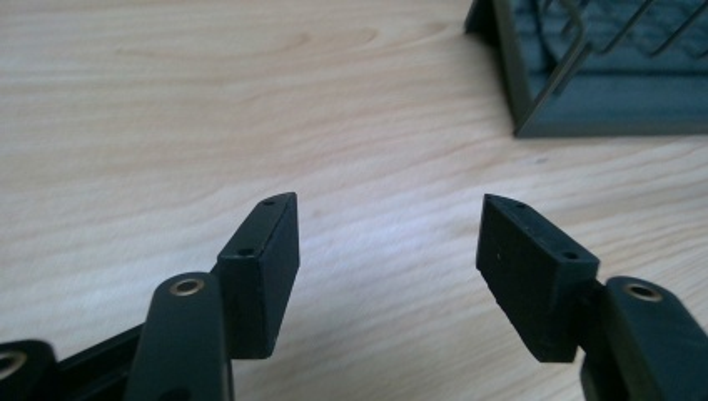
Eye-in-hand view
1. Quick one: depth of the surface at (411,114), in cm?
18.8 cm
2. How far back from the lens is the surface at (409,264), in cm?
14.4 cm
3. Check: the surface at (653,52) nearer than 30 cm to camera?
yes
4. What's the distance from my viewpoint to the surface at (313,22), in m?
0.218 m
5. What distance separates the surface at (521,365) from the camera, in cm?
13.0 cm
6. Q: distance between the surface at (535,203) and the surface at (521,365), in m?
0.074 m
